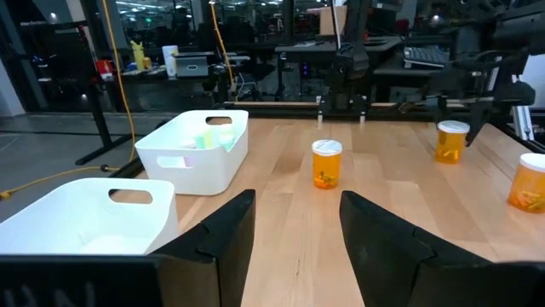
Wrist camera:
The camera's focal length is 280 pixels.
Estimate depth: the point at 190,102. Approximately 3.14 m.
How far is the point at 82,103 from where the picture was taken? 3.55 m from the camera.
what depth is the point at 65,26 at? Roughly 2.04 m.
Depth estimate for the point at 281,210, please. Maybe 0.39 m.
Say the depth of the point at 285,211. I'd say 0.39 m.
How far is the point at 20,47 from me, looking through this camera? It's roughly 3.22 m from the lens.
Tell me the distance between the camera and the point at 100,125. Around 2.63 m.
